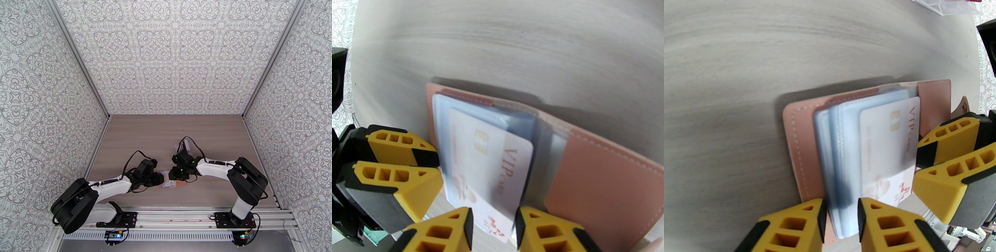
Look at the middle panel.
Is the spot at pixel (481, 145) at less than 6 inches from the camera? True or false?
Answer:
true
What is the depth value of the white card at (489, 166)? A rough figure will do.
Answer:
4 inches
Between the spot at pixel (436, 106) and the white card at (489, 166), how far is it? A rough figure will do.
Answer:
2 inches
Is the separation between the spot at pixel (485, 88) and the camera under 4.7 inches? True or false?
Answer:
true
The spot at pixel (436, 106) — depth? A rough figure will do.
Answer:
4 inches
